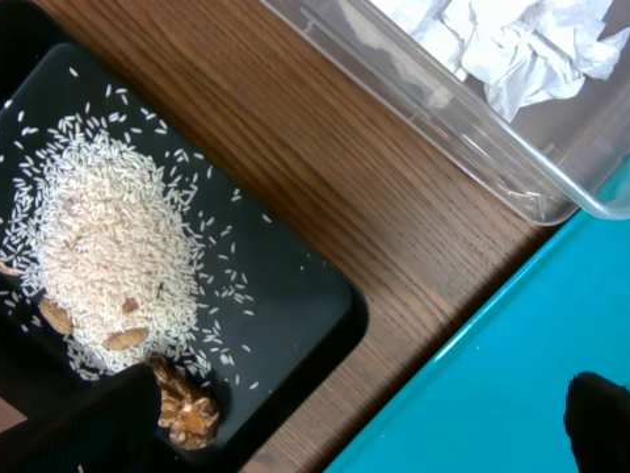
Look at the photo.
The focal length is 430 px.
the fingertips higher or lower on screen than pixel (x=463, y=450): higher
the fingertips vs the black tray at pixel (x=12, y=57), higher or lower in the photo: lower
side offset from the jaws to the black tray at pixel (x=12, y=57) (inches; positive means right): -8
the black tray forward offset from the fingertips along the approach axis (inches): 8
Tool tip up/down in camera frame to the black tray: up
